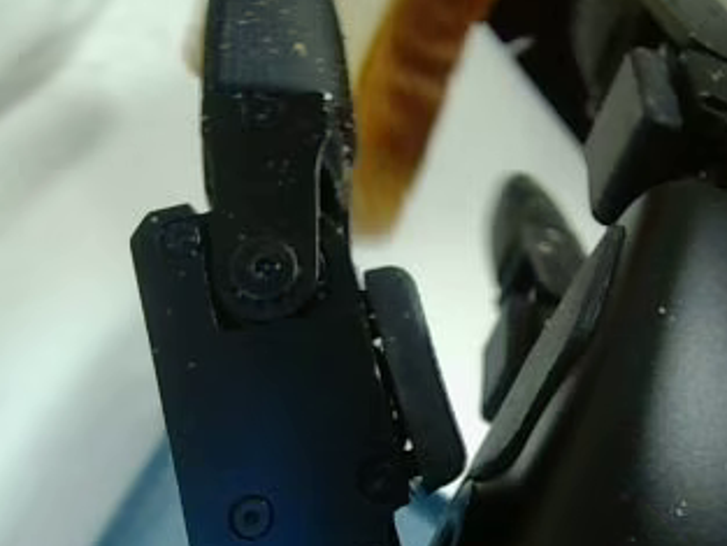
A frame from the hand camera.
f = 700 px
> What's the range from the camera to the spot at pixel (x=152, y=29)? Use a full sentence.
The distance between the lens and the spot at pixel (x=152, y=29) is 29.3 centimetres.
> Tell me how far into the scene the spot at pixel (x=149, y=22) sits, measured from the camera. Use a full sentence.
In camera coordinates, the spot at pixel (x=149, y=22) has a depth of 29.4 centimetres.
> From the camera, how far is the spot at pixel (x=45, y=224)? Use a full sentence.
In camera coordinates, the spot at pixel (x=45, y=224) has a depth of 22.9 centimetres.
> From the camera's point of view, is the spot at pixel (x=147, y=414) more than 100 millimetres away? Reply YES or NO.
YES
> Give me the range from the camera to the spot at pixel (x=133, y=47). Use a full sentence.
From the lens, the spot at pixel (x=133, y=47) is about 28.4 centimetres away.
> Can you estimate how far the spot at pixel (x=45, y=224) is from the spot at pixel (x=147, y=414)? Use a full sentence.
A string stretched from the spot at pixel (x=147, y=414) to the spot at pixel (x=45, y=224) would measure 6.7 centimetres.
